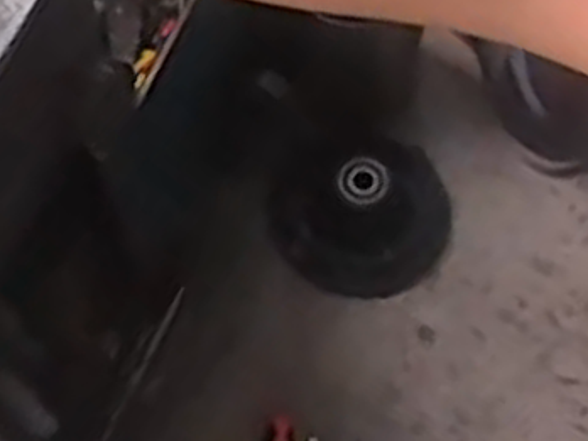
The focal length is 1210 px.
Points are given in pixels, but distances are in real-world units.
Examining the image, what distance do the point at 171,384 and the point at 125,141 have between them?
192mm

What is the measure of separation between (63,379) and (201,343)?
0.111 meters

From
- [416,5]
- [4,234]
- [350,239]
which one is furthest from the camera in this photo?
[350,239]

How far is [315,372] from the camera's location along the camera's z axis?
3.177ft

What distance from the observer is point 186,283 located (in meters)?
0.963

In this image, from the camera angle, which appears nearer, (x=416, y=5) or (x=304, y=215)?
(x=416, y=5)

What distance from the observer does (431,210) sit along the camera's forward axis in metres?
1.013

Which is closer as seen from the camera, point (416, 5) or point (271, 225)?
point (416, 5)

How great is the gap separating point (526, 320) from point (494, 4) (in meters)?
0.719

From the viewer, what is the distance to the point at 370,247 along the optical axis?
1.000 meters

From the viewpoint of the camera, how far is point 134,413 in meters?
0.927

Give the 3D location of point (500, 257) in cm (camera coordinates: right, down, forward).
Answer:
(17.4, 3.1, 101.0)

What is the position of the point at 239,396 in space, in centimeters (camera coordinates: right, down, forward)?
(-4.2, 13.7, 94.7)

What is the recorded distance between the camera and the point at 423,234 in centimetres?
101.0

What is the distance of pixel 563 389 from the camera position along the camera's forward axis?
96.5cm

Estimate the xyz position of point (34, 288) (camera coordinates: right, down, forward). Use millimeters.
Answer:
(-193, 50, 916)

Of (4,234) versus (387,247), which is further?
(387,247)

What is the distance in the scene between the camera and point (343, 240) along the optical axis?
3.270 ft

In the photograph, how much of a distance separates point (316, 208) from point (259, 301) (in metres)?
0.090

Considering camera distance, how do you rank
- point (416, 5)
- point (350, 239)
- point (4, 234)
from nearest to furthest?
point (416, 5) < point (4, 234) < point (350, 239)

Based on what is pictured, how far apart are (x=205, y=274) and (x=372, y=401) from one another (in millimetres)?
167

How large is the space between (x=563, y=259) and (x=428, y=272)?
0.115 meters

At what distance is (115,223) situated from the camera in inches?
37.17
